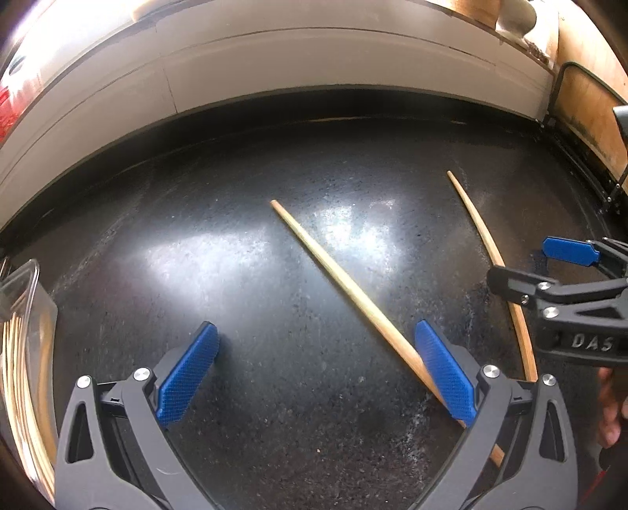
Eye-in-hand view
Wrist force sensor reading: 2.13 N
Relative to the camera, is the white tiled ledge at <314, 63> nearer than the surface at <316, 327>? Return a boolean.
Answer: False
How far back from the surface at <250, 81> is the surface at <397, 117> along the optical axis? Answer in m.
Answer: 0.056 metres
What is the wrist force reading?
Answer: 2.13 N
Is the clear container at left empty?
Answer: no, it has thin sticks in it
How distant is the surface at <278, 64> from the white tiled ledge at <314, 63>? Answer in m.
Answer: 0.040 metres
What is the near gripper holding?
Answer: nothing
Which is further into the scene, the surface at <158, 165> or the surface at <436, 195>?
Answer: The surface at <158, 165>
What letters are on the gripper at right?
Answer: DAS
